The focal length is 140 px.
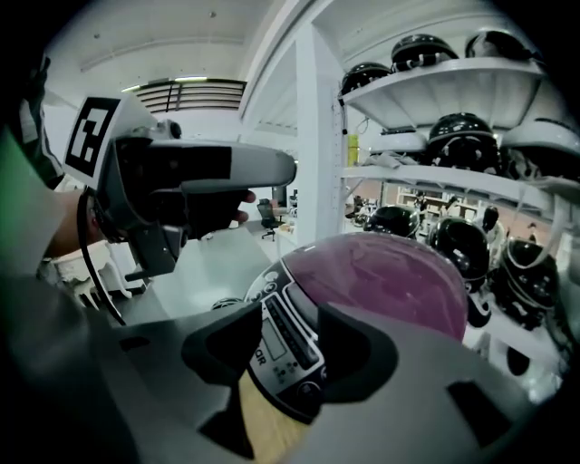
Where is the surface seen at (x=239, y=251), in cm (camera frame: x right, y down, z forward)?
(-98.4, 33.6, 255.2)

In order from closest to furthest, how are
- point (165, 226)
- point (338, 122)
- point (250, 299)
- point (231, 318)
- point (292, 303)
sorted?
1. point (231, 318)
2. point (165, 226)
3. point (292, 303)
4. point (250, 299)
5. point (338, 122)

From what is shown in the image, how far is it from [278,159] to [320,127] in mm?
768

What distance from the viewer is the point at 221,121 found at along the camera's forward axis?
2.29 metres

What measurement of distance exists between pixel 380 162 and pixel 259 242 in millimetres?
3273

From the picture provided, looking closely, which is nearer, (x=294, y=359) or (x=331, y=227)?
(x=294, y=359)

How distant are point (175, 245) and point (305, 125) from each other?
90.7cm

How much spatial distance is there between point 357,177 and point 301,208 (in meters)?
0.41

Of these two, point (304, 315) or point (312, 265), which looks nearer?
point (304, 315)

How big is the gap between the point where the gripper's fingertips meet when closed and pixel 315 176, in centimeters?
73.1

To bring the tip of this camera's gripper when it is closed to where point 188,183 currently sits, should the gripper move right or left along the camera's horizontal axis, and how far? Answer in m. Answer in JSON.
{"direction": "left", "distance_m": 0.056}

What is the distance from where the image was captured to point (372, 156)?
0.53 m

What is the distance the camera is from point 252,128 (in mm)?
2349

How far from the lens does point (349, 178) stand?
0.70 meters

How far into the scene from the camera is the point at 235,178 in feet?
0.26

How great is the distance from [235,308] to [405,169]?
0.64 metres

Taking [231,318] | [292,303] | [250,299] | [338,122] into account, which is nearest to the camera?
[231,318]

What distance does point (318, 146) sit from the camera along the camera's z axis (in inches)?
25.65

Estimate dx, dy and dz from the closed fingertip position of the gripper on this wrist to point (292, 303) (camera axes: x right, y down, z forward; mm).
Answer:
(9, 15, 21)

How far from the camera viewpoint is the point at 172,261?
0.330ft

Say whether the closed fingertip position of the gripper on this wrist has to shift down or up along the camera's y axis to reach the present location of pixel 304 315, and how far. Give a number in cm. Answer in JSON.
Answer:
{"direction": "down", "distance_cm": 2.0}

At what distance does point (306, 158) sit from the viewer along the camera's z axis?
75.0 centimetres

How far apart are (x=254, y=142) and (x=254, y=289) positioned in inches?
178.04

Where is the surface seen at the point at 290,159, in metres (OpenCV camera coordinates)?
(0.000, -0.054, 0.092)

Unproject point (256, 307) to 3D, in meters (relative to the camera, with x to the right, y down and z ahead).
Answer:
(-0.026, 0.057, 0.097)

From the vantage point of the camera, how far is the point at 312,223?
82.3 cm

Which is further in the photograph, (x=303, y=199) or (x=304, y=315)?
(x=303, y=199)
